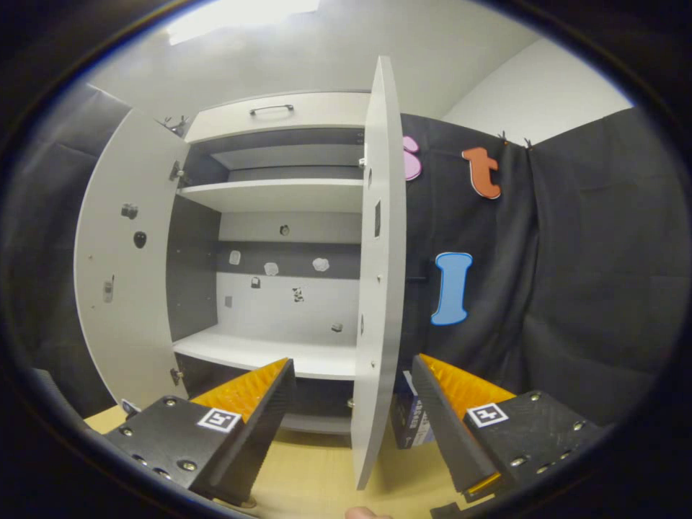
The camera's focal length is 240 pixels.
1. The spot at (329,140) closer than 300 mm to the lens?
No.
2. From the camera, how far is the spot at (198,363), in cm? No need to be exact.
The depth is 56 cm.
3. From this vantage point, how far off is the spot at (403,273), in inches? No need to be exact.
I'd estimate 8 in.
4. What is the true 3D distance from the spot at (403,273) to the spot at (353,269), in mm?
Estimated: 592 mm.
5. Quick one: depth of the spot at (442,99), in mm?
About 1417 mm.
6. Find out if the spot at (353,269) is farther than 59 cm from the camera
Yes.
